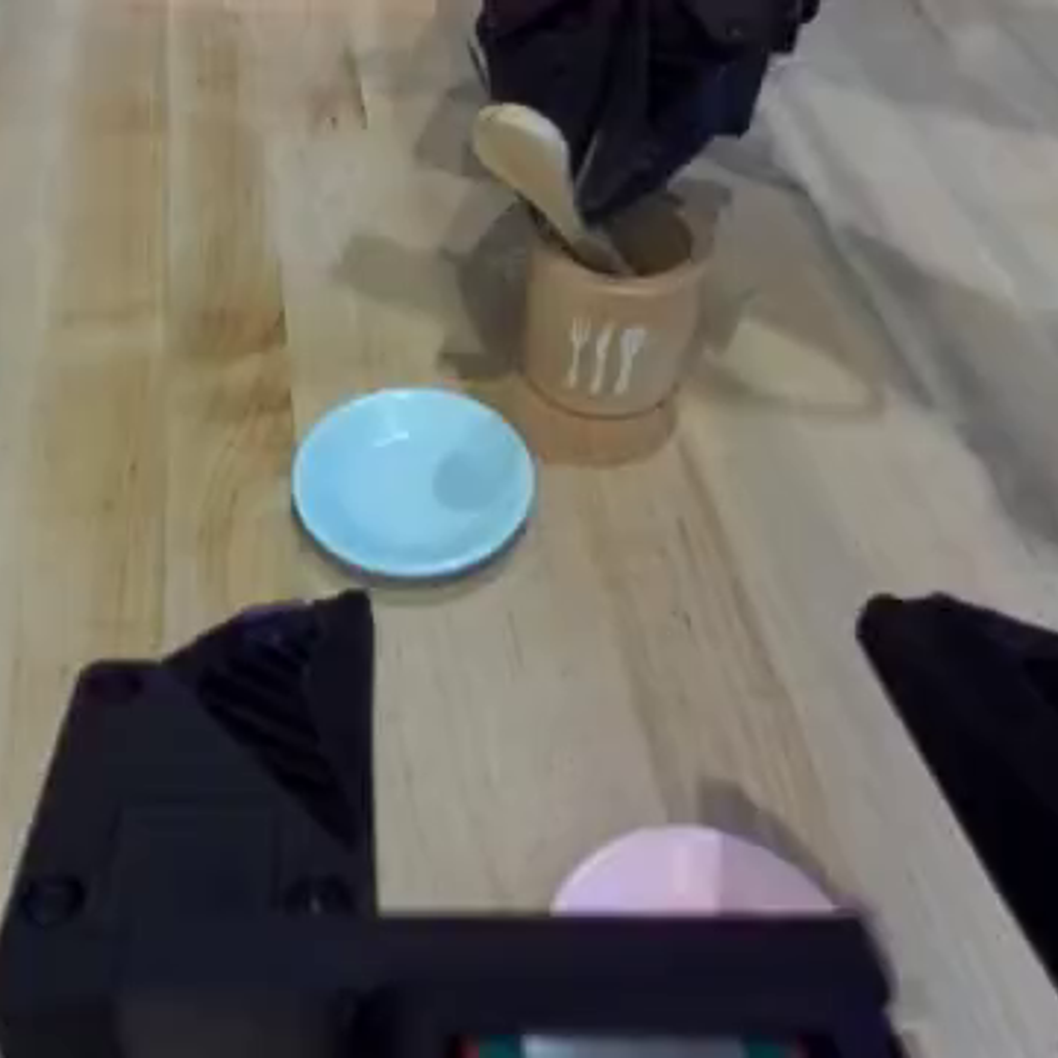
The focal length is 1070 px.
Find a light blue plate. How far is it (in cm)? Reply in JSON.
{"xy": [415, 468], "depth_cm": 36.4}
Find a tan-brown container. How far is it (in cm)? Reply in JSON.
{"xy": [609, 333], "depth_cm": 34.9}
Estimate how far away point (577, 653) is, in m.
0.324
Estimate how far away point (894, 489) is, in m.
0.358
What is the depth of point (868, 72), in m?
0.507
